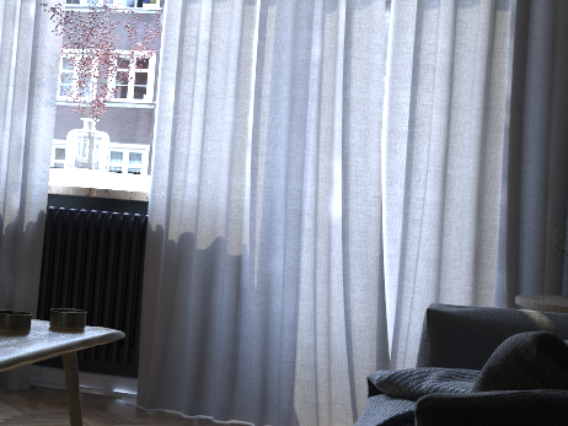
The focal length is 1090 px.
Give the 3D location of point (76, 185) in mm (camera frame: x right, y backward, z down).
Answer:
(-862, -4487, -111)

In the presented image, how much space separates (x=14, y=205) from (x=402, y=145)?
1.57 meters

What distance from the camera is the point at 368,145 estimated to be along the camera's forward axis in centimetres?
403

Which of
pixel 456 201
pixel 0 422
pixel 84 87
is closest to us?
pixel 0 422

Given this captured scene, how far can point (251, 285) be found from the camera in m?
4.09

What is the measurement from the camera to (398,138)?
404 cm

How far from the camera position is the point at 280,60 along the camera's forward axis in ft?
13.5

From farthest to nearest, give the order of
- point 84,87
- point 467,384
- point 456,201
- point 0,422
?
point 84,87 > point 456,201 > point 0,422 > point 467,384

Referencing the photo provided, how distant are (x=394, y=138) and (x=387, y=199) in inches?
8.9

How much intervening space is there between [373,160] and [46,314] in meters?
1.47

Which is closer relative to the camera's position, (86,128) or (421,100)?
(421,100)

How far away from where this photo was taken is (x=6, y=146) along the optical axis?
436 centimetres

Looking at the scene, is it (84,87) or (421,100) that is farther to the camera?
(84,87)

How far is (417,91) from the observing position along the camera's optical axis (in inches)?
157

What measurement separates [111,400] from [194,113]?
3.89 ft

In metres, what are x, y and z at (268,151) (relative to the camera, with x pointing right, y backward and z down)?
(-0.06, -4.10, -0.23)

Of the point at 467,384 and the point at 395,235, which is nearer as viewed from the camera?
the point at 467,384

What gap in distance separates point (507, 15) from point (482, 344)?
5.11ft

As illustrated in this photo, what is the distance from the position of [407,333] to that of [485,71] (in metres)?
0.98

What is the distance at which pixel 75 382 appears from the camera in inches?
83.0

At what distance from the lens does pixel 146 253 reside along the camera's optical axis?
4252 mm

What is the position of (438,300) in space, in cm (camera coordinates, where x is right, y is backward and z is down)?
(55, -398, 31)

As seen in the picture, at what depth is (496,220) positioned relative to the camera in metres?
3.93
